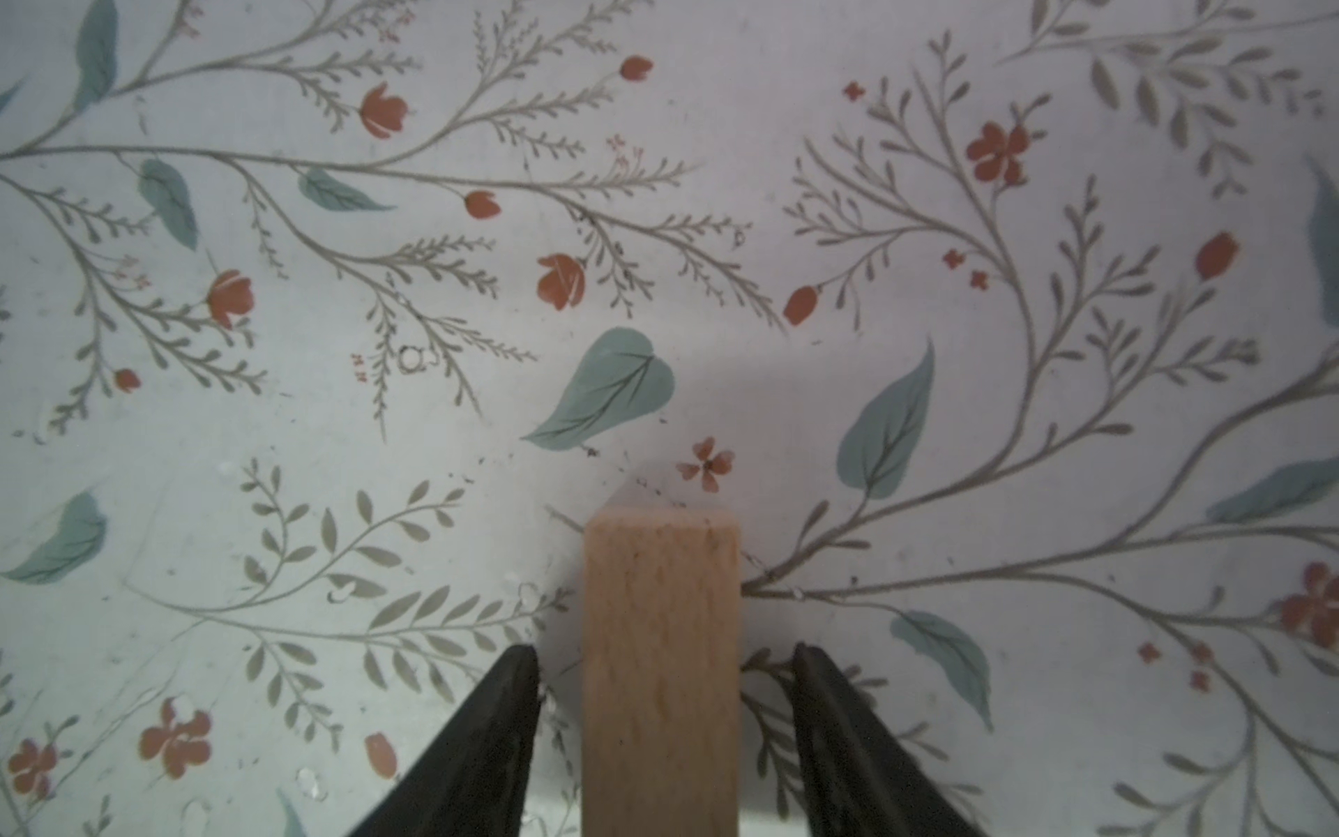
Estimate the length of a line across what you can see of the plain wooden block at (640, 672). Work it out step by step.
Actual size ~ 2.8 cm
Edges: (584, 672), (738, 672)
Size in the image = 738 - 584 = 154 px
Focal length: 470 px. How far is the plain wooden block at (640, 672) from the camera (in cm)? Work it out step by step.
Distance from the camera = focal length * actual size / size in the image = 470 * 2.8 / 154 = 8.5 cm
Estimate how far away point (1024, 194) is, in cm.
9.9
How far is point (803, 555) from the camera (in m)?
0.099
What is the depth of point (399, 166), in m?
0.107
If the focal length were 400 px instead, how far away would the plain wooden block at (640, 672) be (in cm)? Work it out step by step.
Distance from the camera = focal length * actual size / size in the image = 400 * 2.8 / 154 = 7.3 cm
